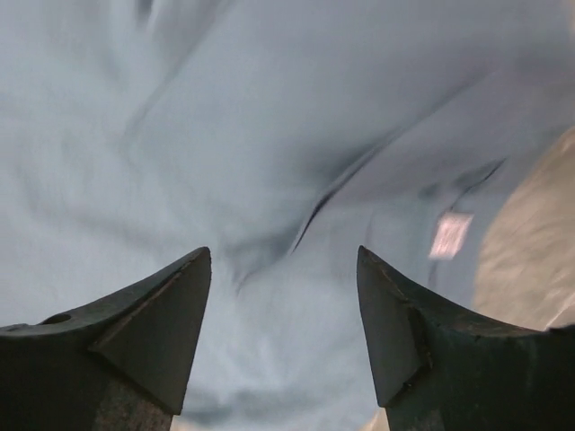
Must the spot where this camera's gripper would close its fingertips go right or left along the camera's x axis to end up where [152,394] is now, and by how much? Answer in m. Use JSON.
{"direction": "left", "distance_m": 0.031}

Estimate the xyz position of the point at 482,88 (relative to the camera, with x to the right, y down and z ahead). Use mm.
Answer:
(101, -68, 189)

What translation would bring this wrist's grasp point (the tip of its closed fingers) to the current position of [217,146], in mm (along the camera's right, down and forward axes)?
(-40, -58, 59)

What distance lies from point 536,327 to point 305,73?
23.9 centimetres

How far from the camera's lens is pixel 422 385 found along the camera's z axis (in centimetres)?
7.1

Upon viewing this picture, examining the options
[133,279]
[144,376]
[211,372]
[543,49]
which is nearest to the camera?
[144,376]

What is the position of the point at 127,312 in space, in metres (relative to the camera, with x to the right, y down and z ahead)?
(-0.039, 0.023, 0.081)

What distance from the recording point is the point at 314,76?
0.19 metres

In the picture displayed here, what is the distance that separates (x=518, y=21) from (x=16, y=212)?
1.042 feet

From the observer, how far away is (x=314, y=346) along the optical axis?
26.0 centimetres

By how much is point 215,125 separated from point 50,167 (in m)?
0.11

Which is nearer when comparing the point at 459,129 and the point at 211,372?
the point at 459,129

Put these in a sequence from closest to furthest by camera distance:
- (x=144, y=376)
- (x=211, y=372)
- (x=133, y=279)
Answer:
(x=144, y=376) → (x=133, y=279) → (x=211, y=372)

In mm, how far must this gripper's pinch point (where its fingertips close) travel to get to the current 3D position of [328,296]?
104

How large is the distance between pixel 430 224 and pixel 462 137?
0.06 m

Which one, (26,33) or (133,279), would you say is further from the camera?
(133,279)

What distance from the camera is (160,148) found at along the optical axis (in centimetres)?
21.0

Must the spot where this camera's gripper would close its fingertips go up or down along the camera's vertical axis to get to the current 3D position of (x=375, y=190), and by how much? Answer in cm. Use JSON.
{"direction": "up", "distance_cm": 3.2}

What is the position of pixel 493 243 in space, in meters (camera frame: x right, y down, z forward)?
(0.128, 0.019, 0.226)

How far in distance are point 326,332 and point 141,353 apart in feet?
0.62

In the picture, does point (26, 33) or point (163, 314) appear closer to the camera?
point (163, 314)

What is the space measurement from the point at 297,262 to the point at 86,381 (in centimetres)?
17.6

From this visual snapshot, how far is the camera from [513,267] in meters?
0.23

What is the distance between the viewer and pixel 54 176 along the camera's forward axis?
0.722 feet

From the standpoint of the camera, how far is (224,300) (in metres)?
0.25

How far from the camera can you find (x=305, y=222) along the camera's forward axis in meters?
0.22

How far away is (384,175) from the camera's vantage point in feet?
0.69
